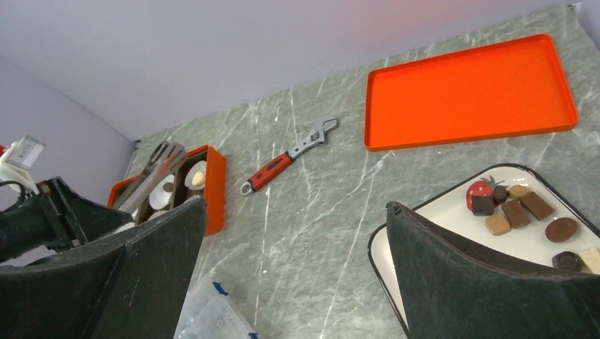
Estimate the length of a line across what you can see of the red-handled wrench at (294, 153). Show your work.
Actual span ≈ 24.6 cm
Edges: (247, 194), (336, 118)
Span in the image = sqrt((336 - 247)^2 + (194 - 118)^2) = 117 px
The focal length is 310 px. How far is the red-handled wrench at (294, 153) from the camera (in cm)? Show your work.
Depth = focal length * actual span / span in the image = 310 * 24.6 / 117 = 65.2 cm
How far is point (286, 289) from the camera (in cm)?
51.7
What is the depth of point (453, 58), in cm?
60.3
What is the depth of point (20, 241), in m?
0.367
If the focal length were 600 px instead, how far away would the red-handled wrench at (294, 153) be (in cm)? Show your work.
Depth = focal length * actual span / span in the image = 600 * 24.6 / 117 = 126.2 cm
